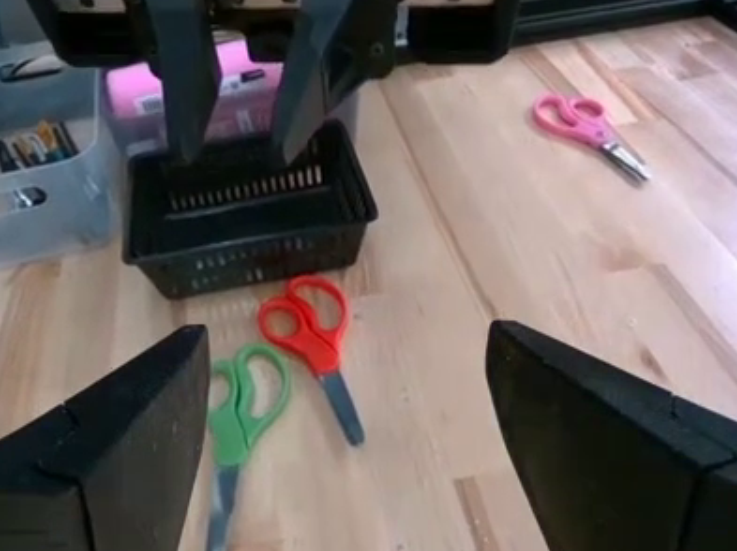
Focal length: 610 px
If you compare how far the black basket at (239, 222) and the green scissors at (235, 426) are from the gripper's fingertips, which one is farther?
The black basket
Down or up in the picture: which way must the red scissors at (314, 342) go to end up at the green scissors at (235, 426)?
Down
